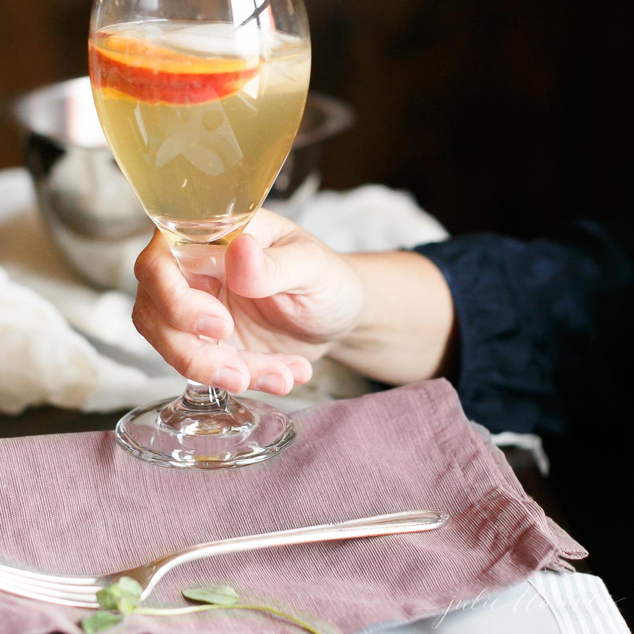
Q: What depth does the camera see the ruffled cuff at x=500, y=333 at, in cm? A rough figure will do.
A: 65 cm.
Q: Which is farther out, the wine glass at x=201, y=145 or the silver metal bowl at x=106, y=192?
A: The silver metal bowl.
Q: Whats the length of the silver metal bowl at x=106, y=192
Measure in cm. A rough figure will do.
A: 17 cm.
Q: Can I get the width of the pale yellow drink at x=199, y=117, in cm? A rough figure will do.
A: 7 cm.
